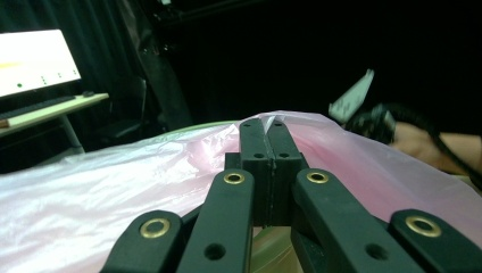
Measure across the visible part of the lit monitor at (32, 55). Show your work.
Real size ≈ 33.9 cm
Edges: (27, 32), (40, 87)
Size in pixels = √((40 − 27)² + (87 − 32)²) = 57 px
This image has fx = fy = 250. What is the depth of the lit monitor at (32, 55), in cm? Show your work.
Depth = focal length × real size ÷ size in pixels = 250 × 33.9 ÷ 57 = 148.7 cm
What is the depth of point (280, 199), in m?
0.084
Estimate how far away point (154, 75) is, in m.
1.415
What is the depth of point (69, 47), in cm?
194.8
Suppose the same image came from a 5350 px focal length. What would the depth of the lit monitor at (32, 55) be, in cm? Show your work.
Depth = focal length × real size ÷ size in pixels = 5350 × 33.9 ÷ 57 = 3181.8 cm
